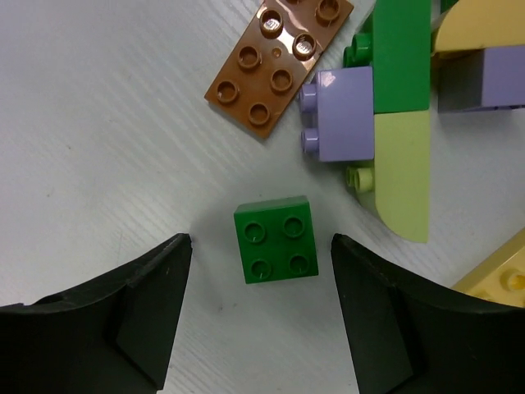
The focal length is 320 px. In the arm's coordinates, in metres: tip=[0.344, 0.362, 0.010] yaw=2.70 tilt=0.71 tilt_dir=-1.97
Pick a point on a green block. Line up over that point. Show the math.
Green block: at (274, 229)
Spot straight below the gripper: (259, 240)
Offset right in the image ≈ 0.006 m
Offset up in the image ≈ 0.010 m
Image right, in the arm's axes = (cos(yaw), sin(yaw)) = (cos(2.70), sin(2.70)) = (-0.904, 0.427)
Image up, in the arm's axes = (-sin(yaw), cos(yaw)) = (-0.427, -0.904)
Move = offset right × image right + offset up × image up = 0.006 × (-0.904, 0.427) + 0.010 × (-0.427, -0.904) = (-0.010, -0.006) m
New position = tip + move = (0.344, 0.362) + (-0.010, -0.006) = (0.334, 0.356) m
Distance to move = √((-0.010)² + (-0.006)²) = 0.012 m
Already lined up (within 0.02 m)? 0.012 < 0.02, so yes
